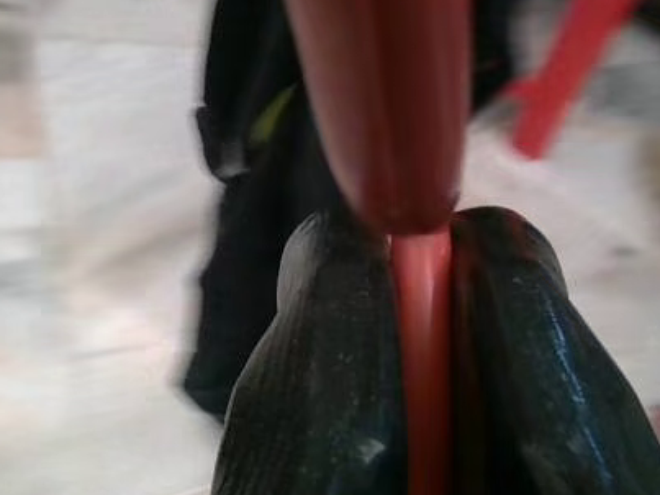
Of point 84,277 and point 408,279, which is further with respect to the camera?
point 84,277

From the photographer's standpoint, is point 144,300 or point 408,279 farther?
point 144,300

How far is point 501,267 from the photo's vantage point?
6.9cm

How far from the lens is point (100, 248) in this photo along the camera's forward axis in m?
0.884

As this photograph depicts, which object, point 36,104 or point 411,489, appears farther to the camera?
point 36,104

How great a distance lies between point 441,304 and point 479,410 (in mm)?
15

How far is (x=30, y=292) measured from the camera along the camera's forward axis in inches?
33.84

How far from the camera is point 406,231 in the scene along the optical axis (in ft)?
0.258

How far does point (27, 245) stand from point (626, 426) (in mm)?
921

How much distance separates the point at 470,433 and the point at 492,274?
1.6 centimetres

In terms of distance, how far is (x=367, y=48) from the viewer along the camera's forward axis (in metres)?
0.061

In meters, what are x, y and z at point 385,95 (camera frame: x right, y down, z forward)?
(0.005, -0.015, 0.064)

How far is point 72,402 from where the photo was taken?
820 mm

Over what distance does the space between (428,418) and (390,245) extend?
0.020m

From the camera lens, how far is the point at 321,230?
0.078 metres

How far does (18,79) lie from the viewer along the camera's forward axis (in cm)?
96.6

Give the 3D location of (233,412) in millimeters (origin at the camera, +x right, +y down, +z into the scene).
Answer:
(-9, 16, 65)

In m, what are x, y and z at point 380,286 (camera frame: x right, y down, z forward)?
(0.005, 0.004, 0.071)

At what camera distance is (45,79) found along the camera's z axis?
38.25 inches
